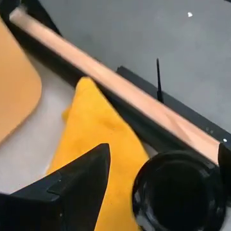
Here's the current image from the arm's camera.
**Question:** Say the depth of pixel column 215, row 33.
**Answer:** Somewhere near 115.0 centimetres.

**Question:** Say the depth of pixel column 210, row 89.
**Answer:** Somewhere near 101.0 centimetres.

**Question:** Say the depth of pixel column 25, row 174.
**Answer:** Somewhere near 23.8 centimetres.

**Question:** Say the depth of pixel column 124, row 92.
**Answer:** Somewhere near 23.2 centimetres.

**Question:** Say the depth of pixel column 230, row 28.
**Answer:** Somewhere near 113.9 centimetres.

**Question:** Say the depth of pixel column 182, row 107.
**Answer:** Somewhere near 96.8 centimetres.

